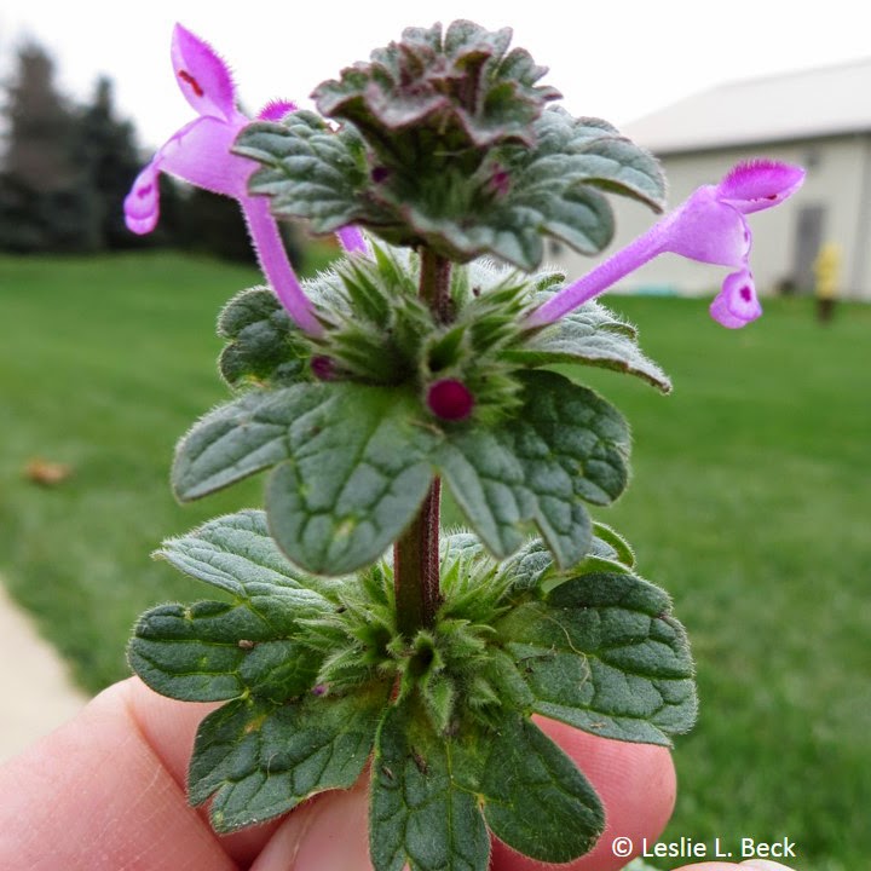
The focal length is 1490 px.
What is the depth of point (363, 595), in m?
0.085
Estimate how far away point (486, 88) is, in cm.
6.9
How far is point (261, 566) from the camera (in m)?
0.089
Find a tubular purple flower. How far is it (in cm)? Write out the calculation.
Location: (221, 167)
Edge pixels: (173, 32), (313, 334)
Size in pixels = √((313 - 173)² + (334 - 32)²) = 333 px
True size ≈ 1.7 cm
Distance = focal length · true size / size in pixels = 1490 · 1.7 / 333 = 7.6 cm
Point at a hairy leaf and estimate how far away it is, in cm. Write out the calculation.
Location: (318, 466)
Edge pixels: (180, 444), (427, 485)
Size in pixels = √((427 - 180)² + (485 - 444)²) = 250 px
True size ≈ 1.1 cm
Distance = focal length · true size / size in pixels = 1490 · 1.1 / 250 = 6.6 cm
